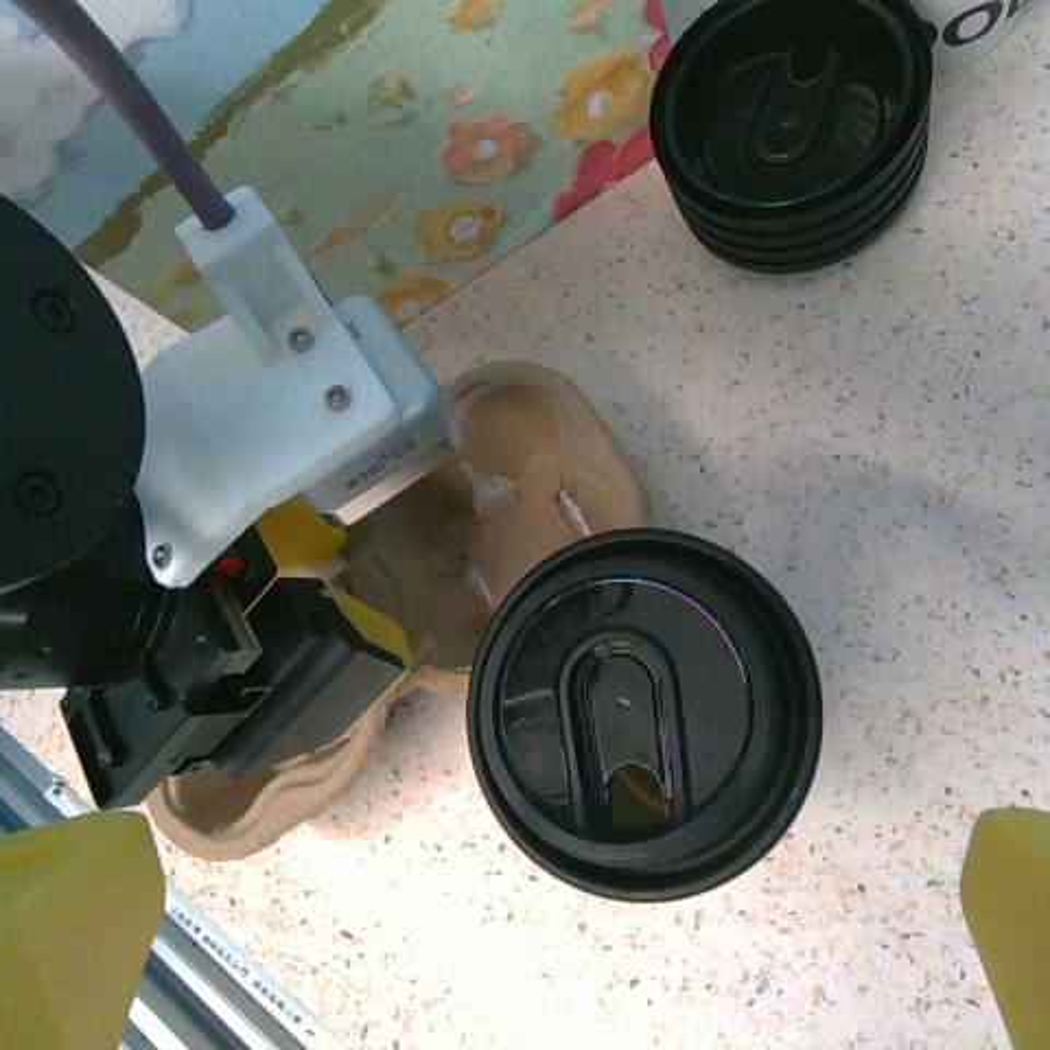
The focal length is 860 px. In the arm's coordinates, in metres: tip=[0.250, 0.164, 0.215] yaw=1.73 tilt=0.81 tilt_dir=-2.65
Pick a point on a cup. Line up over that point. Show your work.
Cup: pixel (644, 712)
Where the gripper would land: (716, 820)
Offset right in the picture ≈ -0.015 m
Offset up in the picture ≈ 0.024 m
Picture right, in the arm's axes = (cos(yaw), sin(yaw)) = (cos(1.73), sin(1.73)) = (-0.159, 0.987)
Picture up, in the arm's axes = (-sin(yaw), cos(yaw)) = (-0.987, -0.159)
Move = offset right × picture right + offset up × picture up = -0.015 × (-0.159, 0.987) + 0.024 × (-0.987, -0.159) = (-0.021, -0.019) m
Target = tip + move = (0.250, 0.164) + (-0.021, -0.019) = (0.229, 0.145) m
Distance to move = √((-0.021)² + (-0.019)²) = 0.028 m
Lined up before moving (within 0.02 m)? 0.028 ≥ 0.02, so no
